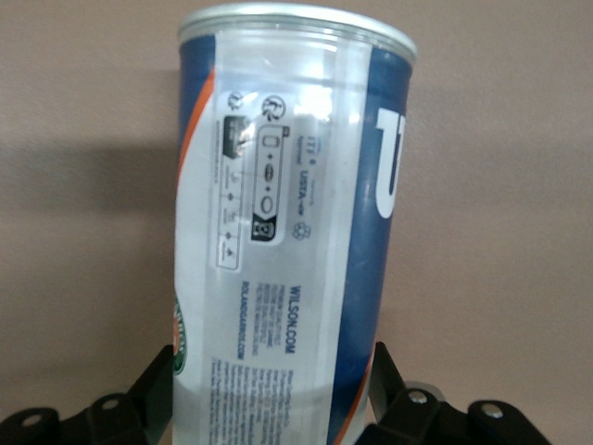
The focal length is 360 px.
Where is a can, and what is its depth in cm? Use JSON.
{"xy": [288, 232], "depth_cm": 9.3}
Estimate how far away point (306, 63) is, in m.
0.09
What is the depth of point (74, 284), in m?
0.16
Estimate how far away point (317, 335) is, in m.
0.10
